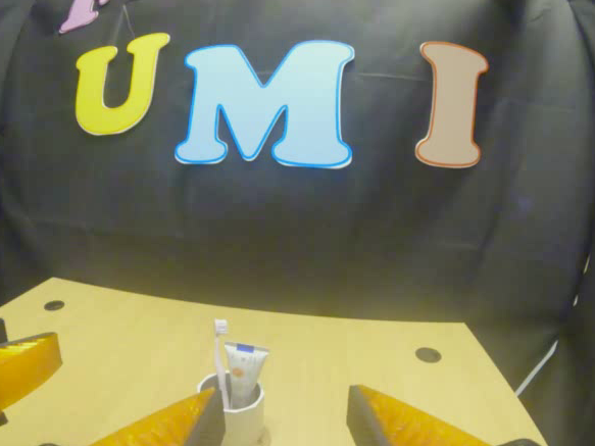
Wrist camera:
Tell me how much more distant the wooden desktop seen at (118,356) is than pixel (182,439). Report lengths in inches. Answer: 15.5 inches
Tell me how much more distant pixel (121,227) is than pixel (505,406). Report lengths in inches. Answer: 13.1 inches
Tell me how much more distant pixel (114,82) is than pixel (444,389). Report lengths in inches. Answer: 8.9 inches
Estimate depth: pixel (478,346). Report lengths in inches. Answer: 22.6 inches
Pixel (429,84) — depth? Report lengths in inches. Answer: 23.2 inches
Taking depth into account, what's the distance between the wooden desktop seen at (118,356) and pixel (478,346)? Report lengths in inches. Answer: 28.3 inches
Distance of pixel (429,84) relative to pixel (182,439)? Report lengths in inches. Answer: 28.6 inches
